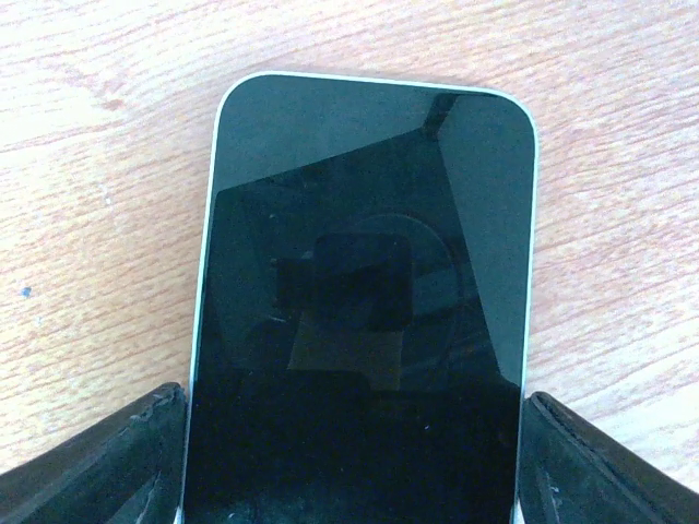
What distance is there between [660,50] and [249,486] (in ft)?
0.45

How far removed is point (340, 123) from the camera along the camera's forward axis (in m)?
0.09

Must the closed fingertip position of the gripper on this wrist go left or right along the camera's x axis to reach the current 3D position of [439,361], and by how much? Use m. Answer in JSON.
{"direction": "right", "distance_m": 0.018}

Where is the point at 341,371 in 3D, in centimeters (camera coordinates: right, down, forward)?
(-0.2, 2.4, 9.0)

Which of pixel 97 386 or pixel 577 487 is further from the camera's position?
pixel 97 386

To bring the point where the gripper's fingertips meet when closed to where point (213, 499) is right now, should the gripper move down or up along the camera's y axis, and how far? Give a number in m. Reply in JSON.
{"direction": "down", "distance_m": 0.017}

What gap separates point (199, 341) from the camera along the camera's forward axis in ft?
0.29

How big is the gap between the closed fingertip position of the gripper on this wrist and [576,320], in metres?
0.06

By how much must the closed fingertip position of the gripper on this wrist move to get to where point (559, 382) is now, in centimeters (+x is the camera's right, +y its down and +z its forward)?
(4.8, -0.4, 0.4)

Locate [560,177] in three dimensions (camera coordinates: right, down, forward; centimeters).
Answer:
(5.0, -2.0, 10.1)

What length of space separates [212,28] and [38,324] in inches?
3.13

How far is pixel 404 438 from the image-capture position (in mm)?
90

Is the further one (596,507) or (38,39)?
(38,39)

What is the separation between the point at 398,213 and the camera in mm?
92

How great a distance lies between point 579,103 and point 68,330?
5.16 inches

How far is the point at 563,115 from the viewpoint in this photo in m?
0.10

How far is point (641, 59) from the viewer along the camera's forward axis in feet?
0.33

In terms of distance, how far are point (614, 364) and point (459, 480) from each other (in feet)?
0.15

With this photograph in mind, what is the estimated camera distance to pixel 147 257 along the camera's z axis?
0.321 feet

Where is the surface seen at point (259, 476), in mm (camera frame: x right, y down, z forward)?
(-19, 45, 89)

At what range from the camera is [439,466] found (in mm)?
90

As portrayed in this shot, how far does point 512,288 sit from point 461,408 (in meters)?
0.03

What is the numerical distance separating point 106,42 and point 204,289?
2.50 inches

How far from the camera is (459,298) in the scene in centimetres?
9.2

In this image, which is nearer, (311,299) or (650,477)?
(650,477)
